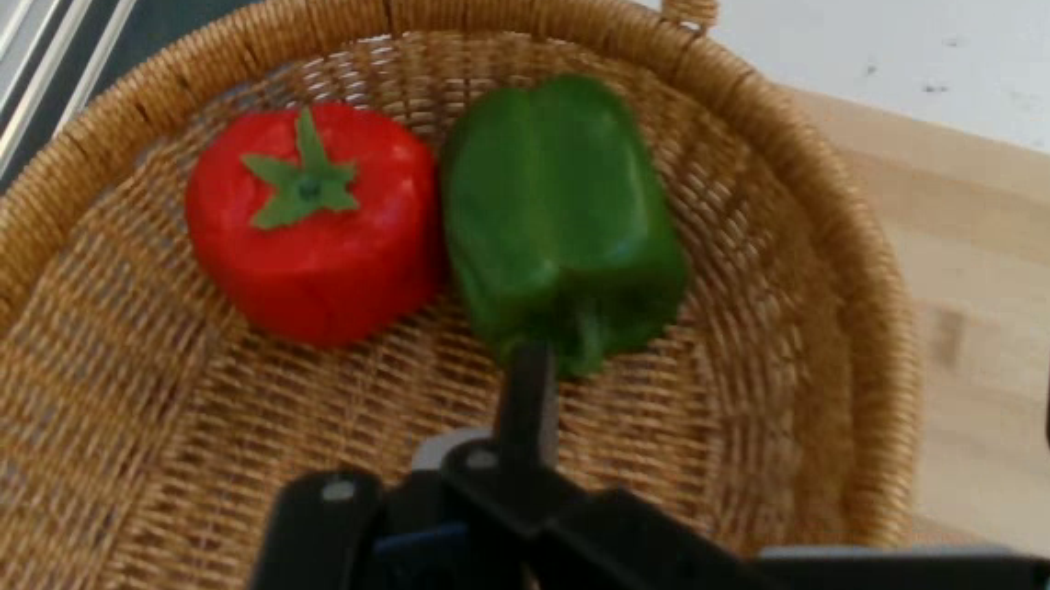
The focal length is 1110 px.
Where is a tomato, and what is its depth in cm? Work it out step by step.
Pixel: (313, 221)
Opposite edges: (189, 238), (437, 215)
Size in the image = sqrt((437 - 189)^2 + (238 - 215)^2) = 249 px
True size: about 7.2 cm
Depth = focal length * true size / size in the image = 1110 * 7.2 / 249 = 32.1 cm
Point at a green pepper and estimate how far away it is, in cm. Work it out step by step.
Pixel: (556, 221)
Opposite edges: (510, 89), (602, 364)
Size in the image = sqrt((602 - 510)^2 + (364 - 89)^2) = 290 px
True size: about 8.8 cm
Depth = focal length * true size / size in the image = 1110 * 8.8 / 290 = 33.7 cm
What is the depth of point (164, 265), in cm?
36.6
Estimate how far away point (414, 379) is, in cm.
36.2
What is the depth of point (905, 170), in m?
0.397
